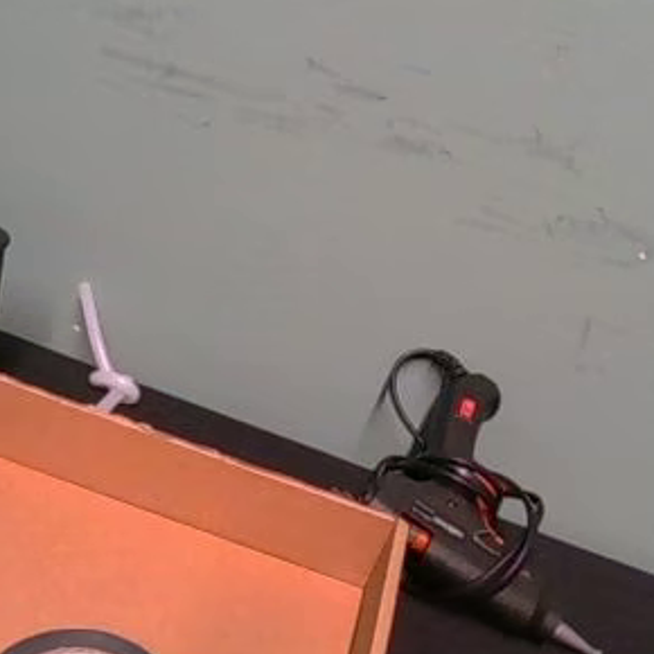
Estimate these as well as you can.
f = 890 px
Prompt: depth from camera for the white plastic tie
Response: 17.6 in.

